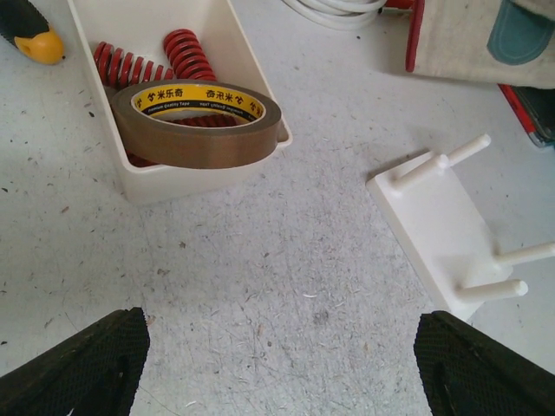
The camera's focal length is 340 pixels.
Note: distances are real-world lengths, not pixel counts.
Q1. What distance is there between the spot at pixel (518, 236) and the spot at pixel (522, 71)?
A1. 19.7 cm or so.

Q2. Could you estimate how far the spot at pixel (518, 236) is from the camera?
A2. It's roughly 42.0 cm from the lens.

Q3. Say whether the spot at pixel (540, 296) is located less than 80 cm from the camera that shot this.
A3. Yes

